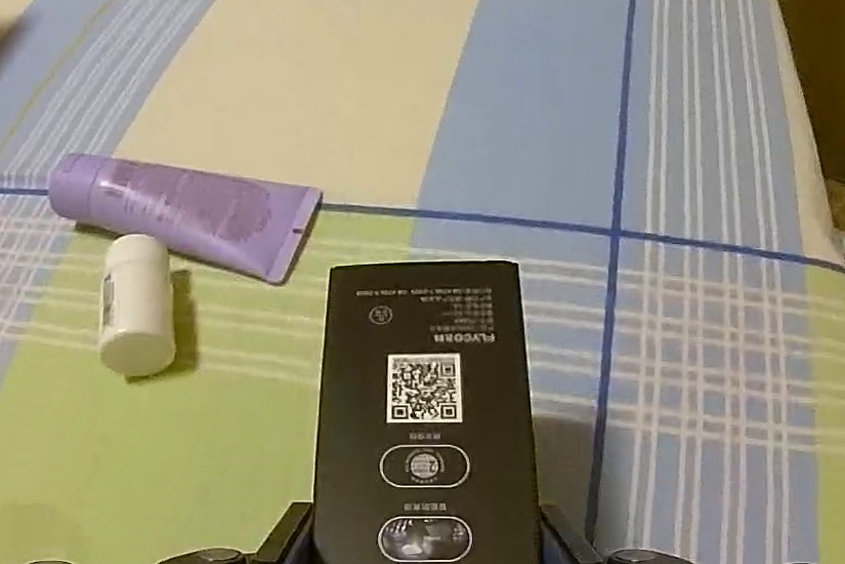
Q1. Which is longer in reality, the QR code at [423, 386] or the white bottle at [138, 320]?
A1. white bottle

Q2. Could you work out how the white bottle at [138, 320] must move to reach the QR code at [423, 386], in terms of the camera's left/right, up/down and forward/back? Measure in millimetres. No need to be exact. Use signs: + is left and down and forward.
A2. (-97, +14, -121)

